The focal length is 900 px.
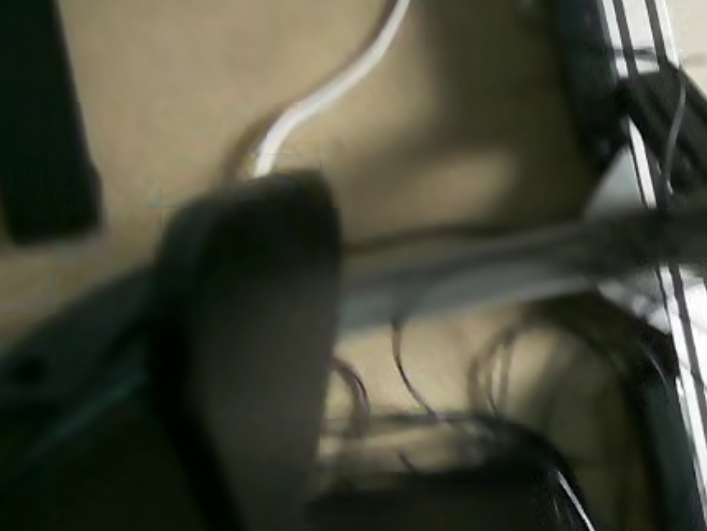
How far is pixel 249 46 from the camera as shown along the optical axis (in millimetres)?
885

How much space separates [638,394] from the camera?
2.690ft

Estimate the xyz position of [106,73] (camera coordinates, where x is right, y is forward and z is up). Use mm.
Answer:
(-213, 912, 175)

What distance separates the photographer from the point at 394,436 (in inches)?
34.84

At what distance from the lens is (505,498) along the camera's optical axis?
0.662 meters

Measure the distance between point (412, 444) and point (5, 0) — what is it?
21.12 inches

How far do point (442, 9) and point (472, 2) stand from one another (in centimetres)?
2.8

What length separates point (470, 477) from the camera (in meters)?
0.817

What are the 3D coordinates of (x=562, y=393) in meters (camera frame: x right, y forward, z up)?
(0.201, 0.847, -0.124)

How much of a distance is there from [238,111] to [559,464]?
44.8 centimetres

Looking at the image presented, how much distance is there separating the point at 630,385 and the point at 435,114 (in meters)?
0.317

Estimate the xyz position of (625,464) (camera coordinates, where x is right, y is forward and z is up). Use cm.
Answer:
(26.1, 83.4, -19.4)

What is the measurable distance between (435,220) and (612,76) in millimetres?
212

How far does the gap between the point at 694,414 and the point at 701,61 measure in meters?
0.363

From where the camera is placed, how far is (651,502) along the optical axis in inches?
32.61

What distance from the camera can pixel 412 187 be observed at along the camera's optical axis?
857 millimetres

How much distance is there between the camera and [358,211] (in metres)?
0.867

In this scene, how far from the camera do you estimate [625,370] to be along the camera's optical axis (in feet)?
2.731
